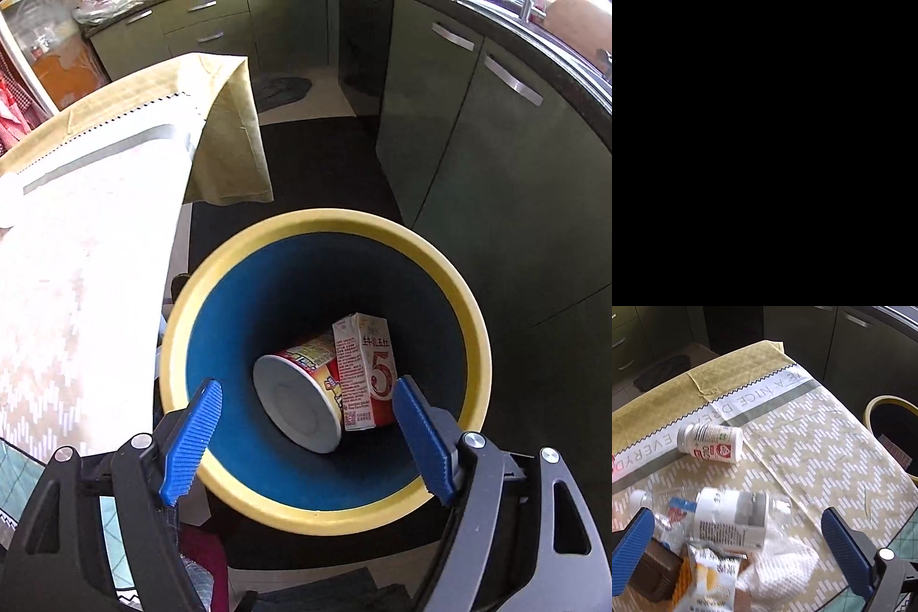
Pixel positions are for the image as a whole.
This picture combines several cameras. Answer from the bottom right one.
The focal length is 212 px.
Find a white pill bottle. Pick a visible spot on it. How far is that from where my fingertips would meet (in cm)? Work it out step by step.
Where the fingertips would meet: pixel (737, 507), depth ≈ 13.1 cm
White pill bottle: pixel (710, 442), depth ≈ 25.6 cm
Forward = object depth - fingertip depth = 25.6 - 13.1 = 12.5 cm
Right of the fingertips ≈ -3.2 cm
Down from the fingertips ≈ -4.7 cm
Distance = √(forward² + right² + down²) = √(12.5² + (-3.2)² + (-4.7)²) = 13.7 cm
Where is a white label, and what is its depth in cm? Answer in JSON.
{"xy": [731, 520], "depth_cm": 17.9}
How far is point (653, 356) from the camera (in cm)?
151.8
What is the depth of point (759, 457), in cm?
28.7
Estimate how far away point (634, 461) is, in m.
0.301
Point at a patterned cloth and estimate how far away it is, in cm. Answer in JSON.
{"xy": [825, 447], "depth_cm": 28.7}
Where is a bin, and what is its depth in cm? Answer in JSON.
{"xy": [877, 403], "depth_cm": 39.1}
